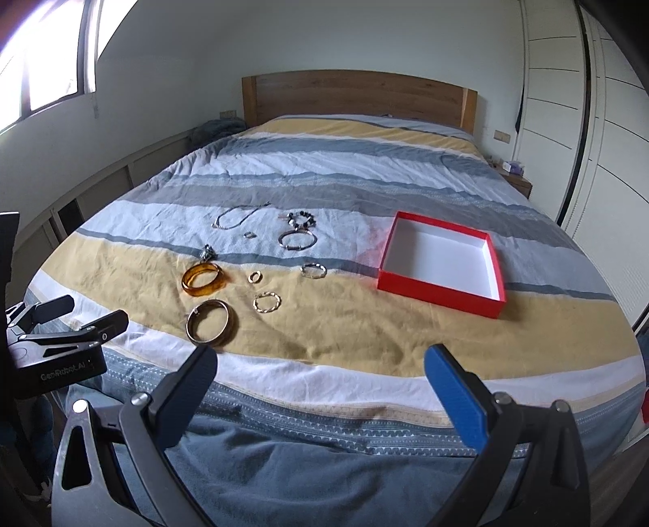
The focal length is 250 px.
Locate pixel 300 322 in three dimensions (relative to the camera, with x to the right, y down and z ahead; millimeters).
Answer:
(-27, 63, 317)

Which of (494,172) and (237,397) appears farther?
(494,172)

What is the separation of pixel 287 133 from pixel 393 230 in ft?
4.069

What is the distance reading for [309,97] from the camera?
1555 millimetres

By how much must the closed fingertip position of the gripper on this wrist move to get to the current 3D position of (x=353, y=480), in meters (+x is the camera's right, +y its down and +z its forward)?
(0.025, 0.131, 0.018)

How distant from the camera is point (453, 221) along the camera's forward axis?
1.732ft

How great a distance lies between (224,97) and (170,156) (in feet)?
2.287

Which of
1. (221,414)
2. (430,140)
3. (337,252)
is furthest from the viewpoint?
(430,140)

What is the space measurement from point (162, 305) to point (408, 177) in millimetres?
789

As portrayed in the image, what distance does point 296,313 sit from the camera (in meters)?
0.327

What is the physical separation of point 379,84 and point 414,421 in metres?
1.978

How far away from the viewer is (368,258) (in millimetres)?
422

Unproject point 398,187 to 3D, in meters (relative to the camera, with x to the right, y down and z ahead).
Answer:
(0.229, -0.254, 0.685)

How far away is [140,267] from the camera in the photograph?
39.3 centimetres

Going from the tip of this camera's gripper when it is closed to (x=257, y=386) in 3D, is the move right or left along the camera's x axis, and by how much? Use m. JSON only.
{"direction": "left", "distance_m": 0.070}

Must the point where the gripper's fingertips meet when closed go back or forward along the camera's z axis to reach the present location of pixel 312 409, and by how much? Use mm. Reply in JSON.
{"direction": "forward", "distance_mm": 92}

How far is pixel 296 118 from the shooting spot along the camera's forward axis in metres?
1.402

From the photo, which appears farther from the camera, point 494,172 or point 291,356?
point 494,172

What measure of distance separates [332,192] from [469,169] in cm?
83.0

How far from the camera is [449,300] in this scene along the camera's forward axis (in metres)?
0.324

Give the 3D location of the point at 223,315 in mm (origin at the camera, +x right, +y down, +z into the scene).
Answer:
(-133, 58, 320)

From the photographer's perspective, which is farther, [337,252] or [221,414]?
[337,252]

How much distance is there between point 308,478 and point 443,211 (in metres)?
0.622

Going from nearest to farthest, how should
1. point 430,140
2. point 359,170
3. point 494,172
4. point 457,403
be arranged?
1. point 457,403
2. point 359,170
3. point 494,172
4. point 430,140

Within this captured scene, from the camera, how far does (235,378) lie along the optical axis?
0.251 meters

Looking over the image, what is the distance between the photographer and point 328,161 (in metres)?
0.882

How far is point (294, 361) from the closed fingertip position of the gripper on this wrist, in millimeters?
160
